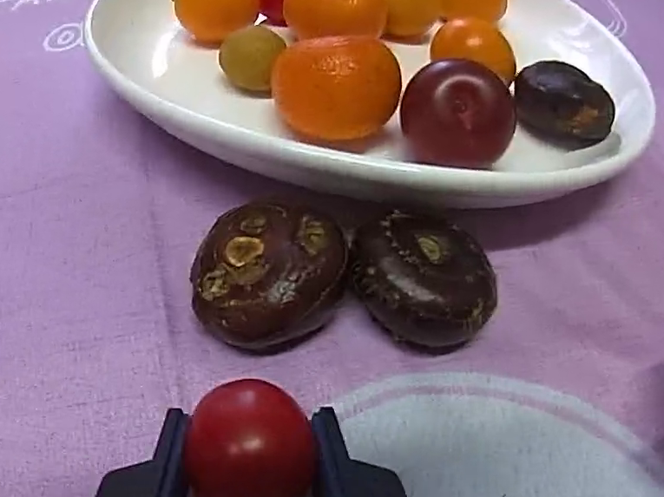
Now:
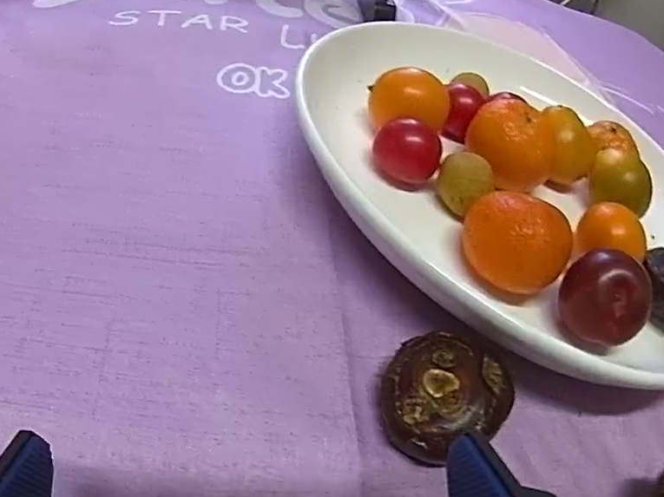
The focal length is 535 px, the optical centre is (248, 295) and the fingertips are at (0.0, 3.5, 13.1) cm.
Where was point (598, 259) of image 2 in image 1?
[430, 72]
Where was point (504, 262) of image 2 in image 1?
[314, 106]
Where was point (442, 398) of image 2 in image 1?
[244, 266]
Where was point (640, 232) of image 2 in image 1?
[500, 41]
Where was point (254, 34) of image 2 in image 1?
out of view
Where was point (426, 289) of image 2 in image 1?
[241, 162]
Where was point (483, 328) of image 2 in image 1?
[316, 183]
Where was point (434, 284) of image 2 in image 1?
[247, 154]
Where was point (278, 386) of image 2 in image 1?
[83, 295]
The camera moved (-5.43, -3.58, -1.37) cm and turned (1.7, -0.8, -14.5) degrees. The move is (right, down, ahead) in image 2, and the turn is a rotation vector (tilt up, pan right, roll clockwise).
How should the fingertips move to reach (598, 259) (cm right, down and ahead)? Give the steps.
In image 1: (430, 72)
Lens distortion: too large to triangulate
Estimated depth ≈ 16.6 cm
Right of the camera ≈ 12.9 cm
Down from the camera ≈ -1.3 cm
Offset = (right, down, depth) - fingertips = (12.9, -1.3, 16.6) - (0.0, 3.5, 13.1) = (12.9, -4.8, 3.5) cm
Between the fingers? no
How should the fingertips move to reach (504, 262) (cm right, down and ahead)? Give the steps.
In image 1: (314, 106)
Lens distortion: too large to triangulate
Estimated depth ≈ 17.7 cm
Right of the camera ≈ 9.2 cm
Down from the camera ≈ -1.2 cm
Offset = (right, down, depth) - fingertips = (9.2, -1.2, 17.7) - (0.0, 3.5, 13.1) = (9.2, -4.7, 4.6) cm
Between the fingers? no
